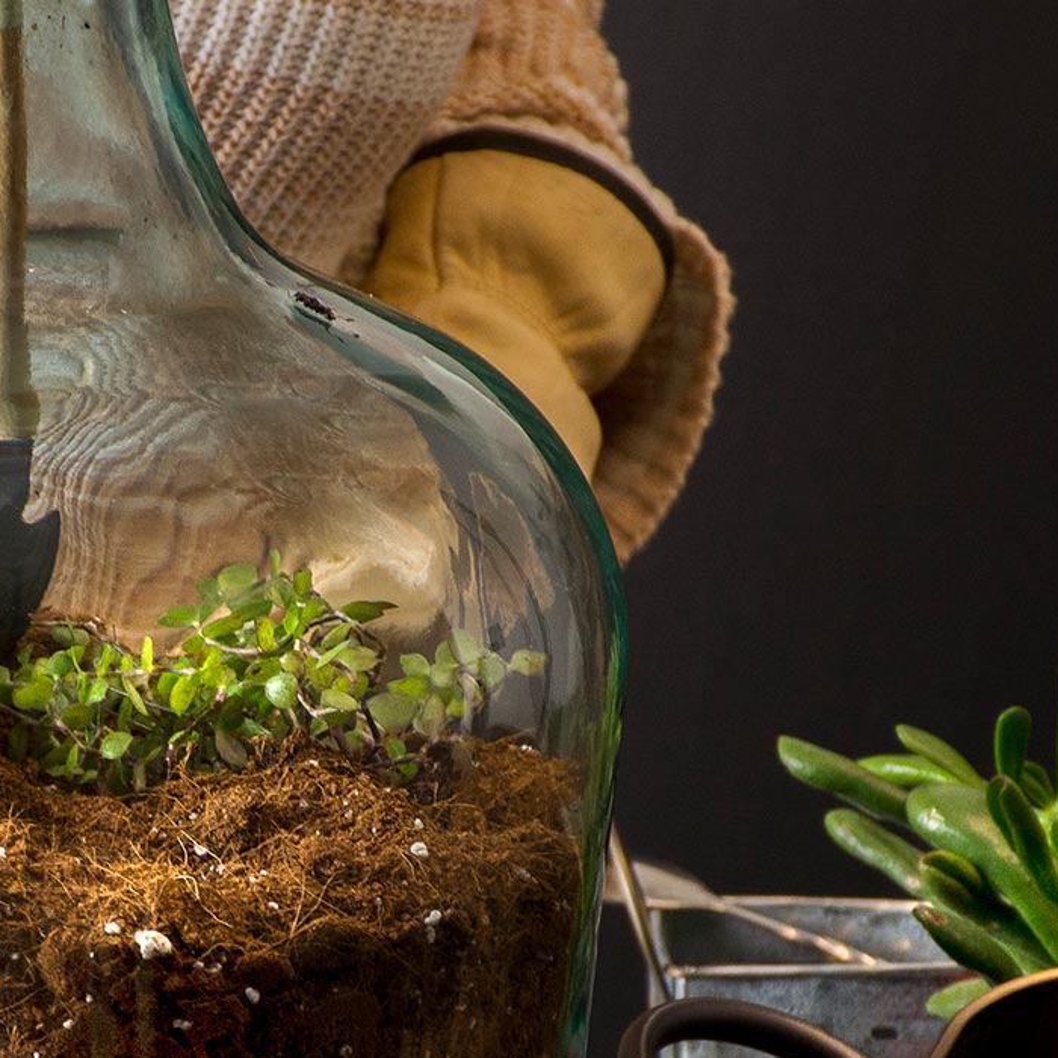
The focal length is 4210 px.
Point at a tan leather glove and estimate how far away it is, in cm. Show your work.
Position in the image: (523, 275)
Edges: (405, 171), (629, 363)
Apparent size = √((629 − 405)² + (363 − 171)²) = 295 px
True size ≈ 9.1 cm
Depth = focal length × true size / apparent size = 4210 × 9.1 / 295 = 129.9 cm
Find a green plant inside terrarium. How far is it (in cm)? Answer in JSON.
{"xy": [233, 685], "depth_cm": 86.7}
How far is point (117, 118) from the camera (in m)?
0.92
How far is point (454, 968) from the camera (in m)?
0.87
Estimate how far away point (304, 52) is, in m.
1.22
